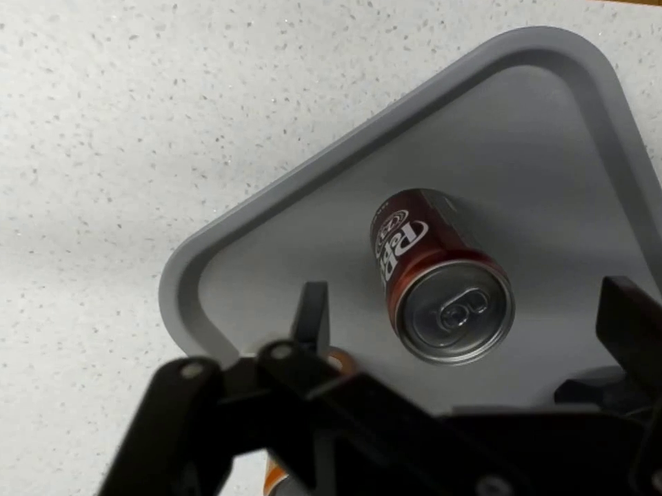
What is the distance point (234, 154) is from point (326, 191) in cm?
5.8

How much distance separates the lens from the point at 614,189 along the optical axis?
30.7 centimetres

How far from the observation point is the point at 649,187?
0.291 metres

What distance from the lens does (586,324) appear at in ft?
1.138

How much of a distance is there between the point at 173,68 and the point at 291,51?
0.064 m

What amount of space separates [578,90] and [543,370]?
0.200 meters

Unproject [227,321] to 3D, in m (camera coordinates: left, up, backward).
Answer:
(0.068, -0.048, -0.339)

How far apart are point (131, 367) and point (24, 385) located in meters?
0.072

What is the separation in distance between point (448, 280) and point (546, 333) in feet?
0.579

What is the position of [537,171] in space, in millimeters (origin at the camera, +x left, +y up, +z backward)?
(-128, 48, -302)

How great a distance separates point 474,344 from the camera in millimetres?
226

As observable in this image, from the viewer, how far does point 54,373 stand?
354mm

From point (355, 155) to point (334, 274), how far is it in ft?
0.269

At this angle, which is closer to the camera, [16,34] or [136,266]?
[16,34]

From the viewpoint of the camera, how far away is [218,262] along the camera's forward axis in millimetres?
322

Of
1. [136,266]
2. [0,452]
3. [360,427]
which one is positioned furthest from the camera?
[0,452]

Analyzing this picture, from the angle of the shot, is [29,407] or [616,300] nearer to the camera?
[616,300]

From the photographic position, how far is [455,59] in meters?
0.278

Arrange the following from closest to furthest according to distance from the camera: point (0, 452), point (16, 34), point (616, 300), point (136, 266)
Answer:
point (616, 300)
point (16, 34)
point (136, 266)
point (0, 452)

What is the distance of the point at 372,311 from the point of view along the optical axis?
0.339 meters

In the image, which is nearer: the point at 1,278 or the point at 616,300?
the point at 616,300

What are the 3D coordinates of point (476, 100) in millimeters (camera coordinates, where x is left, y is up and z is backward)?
(-84, 85, -285)

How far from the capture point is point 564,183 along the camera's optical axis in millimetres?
305
